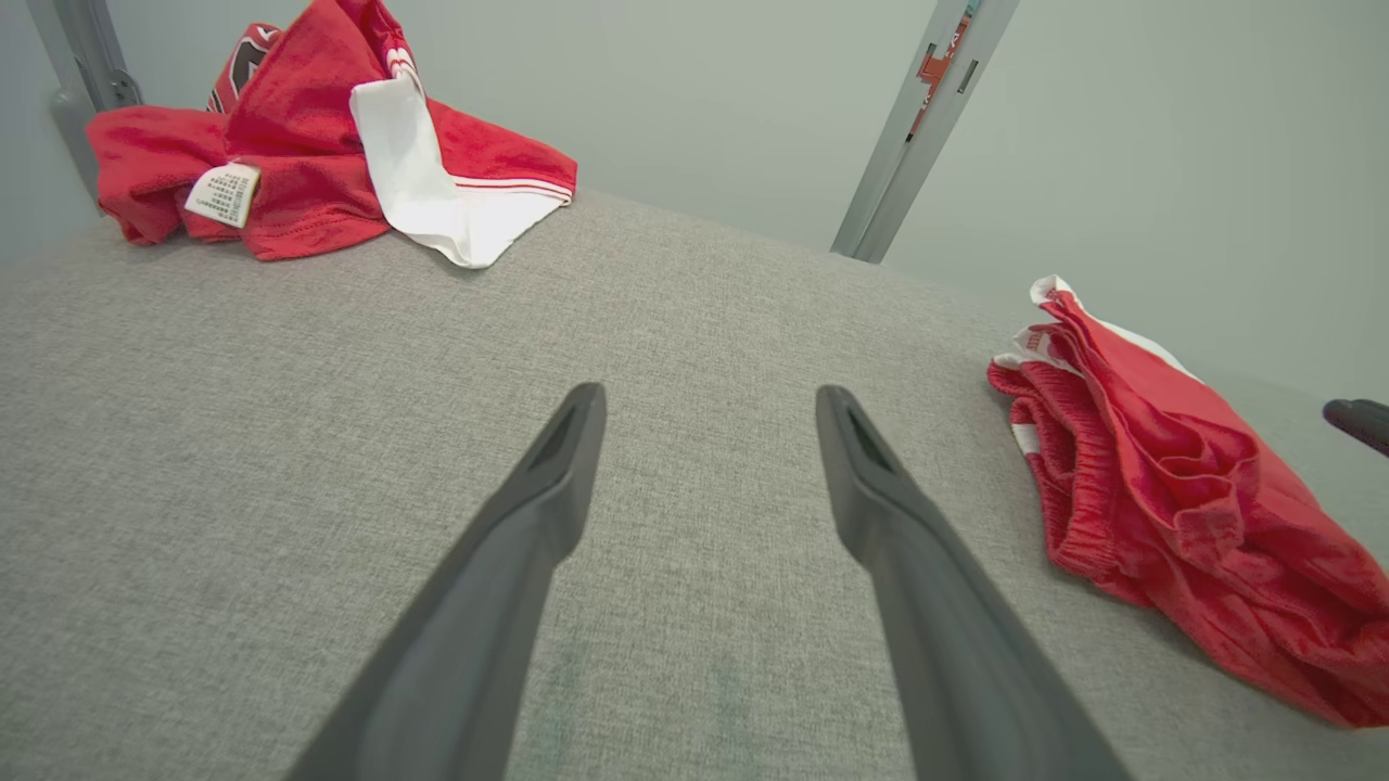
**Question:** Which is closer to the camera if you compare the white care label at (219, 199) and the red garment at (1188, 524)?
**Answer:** red garment

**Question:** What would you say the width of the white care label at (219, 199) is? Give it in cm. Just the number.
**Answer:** 2.6

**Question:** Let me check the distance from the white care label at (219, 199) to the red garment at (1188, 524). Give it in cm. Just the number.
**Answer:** 41.5

